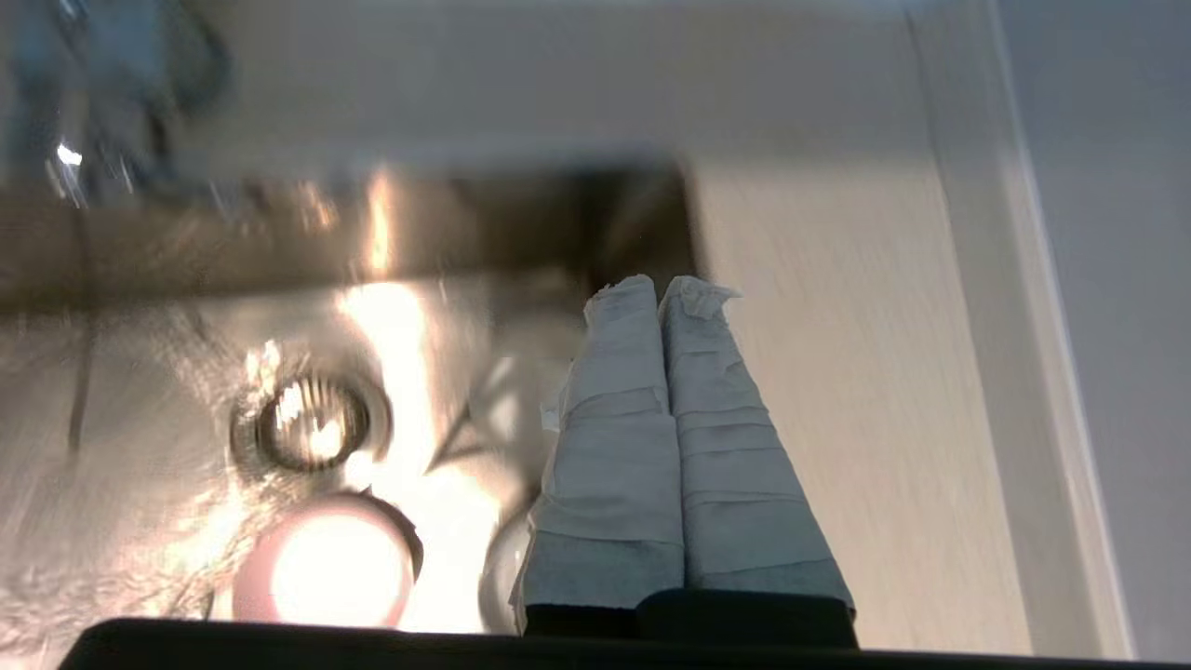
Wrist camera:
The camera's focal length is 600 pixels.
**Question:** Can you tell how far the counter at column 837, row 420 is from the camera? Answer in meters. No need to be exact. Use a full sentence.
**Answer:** The camera is separated from the counter at column 837, row 420 by 0.35 meters.

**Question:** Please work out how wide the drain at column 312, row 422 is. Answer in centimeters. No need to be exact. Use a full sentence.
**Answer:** Width-wise, the drain at column 312, row 422 comes in at 9 centimeters.

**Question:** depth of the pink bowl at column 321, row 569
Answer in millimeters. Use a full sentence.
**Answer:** The distance between the lens and the pink bowl at column 321, row 569 is 481 millimeters.

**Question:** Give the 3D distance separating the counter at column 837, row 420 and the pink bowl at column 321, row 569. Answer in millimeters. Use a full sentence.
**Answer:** The counter at column 837, row 420 and the pink bowl at column 321, row 569 sit about 411 millimeters from each other.

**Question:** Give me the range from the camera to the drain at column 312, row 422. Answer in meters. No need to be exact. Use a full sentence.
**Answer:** Along the camera's viewing axis, the drain at column 312, row 422 is 0.50 meters out.

